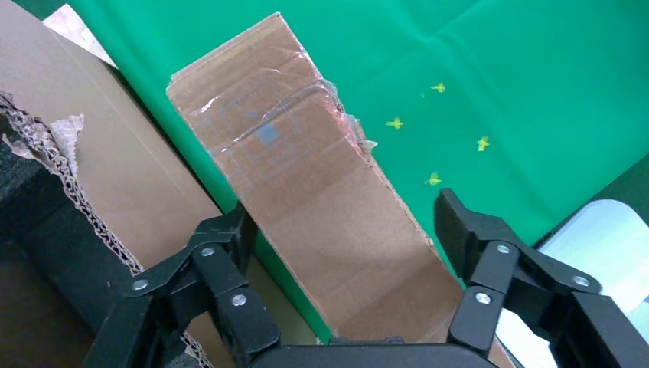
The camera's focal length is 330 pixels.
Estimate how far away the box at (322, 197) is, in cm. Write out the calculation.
Actual span ≈ 4.9 cm
Edges: (266, 237), (375, 161)
Apparent span = √((375 - 266)² + (237 - 161)²) = 133 px
Distance from the camera = focal length × actual span / apparent span = 330 × 4.9 / 133 = 12.2 cm
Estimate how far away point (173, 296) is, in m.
0.10
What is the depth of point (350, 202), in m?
0.12
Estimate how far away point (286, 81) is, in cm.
12.4
